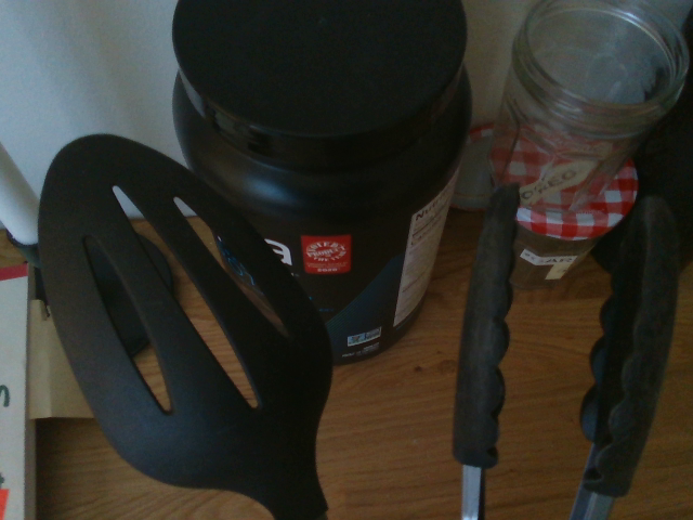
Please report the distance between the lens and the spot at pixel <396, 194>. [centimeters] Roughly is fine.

26cm

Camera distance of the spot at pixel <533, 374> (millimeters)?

410mm

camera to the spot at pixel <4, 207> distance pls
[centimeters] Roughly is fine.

33cm

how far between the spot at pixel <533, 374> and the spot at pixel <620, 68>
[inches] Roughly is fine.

7in

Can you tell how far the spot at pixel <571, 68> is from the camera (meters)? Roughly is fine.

0.32m

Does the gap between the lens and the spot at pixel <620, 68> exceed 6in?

yes

